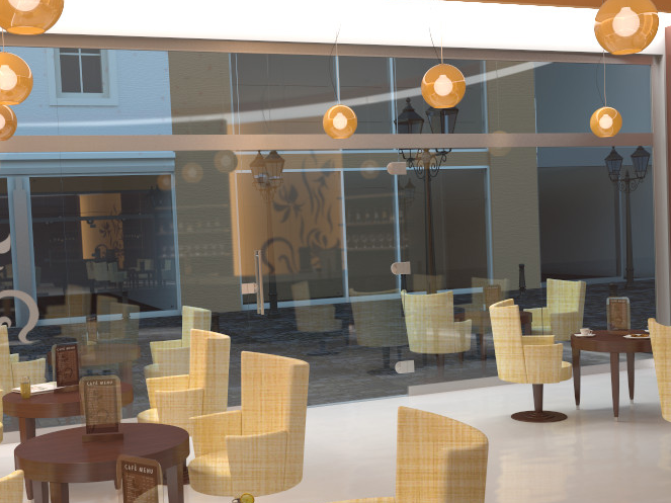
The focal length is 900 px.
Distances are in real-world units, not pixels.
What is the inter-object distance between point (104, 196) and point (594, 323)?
5453 mm

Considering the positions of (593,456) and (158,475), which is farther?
(593,456)

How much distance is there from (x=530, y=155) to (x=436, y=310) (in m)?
1.97

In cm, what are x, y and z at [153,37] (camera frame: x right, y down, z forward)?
(-163, -191, 805)

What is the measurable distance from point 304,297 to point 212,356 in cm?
265

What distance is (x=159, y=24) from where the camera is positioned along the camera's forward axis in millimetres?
8024

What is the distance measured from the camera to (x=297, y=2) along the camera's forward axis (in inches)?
335

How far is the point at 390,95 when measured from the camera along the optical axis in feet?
29.5

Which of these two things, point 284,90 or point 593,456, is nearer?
point 593,456

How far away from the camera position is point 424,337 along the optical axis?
9.15 meters

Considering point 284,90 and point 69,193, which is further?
point 284,90

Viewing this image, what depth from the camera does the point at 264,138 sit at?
8.48 metres

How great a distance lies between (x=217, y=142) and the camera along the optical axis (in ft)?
27.3

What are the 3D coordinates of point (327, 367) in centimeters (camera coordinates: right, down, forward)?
(-8, 114, 875)

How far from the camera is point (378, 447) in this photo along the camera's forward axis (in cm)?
696

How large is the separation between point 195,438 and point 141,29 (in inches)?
170

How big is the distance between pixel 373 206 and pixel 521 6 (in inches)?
99.7

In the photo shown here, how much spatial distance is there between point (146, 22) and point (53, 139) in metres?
1.33

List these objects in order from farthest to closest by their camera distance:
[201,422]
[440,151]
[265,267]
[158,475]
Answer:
1. [440,151]
2. [265,267]
3. [201,422]
4. [158,475]

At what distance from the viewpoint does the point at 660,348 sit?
232 inches

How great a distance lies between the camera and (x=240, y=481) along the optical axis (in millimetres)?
4540

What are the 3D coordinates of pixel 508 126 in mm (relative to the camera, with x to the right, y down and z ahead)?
(1813, -1314, 9521)

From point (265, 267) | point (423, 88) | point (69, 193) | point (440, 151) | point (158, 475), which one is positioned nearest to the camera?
point (158, 475)
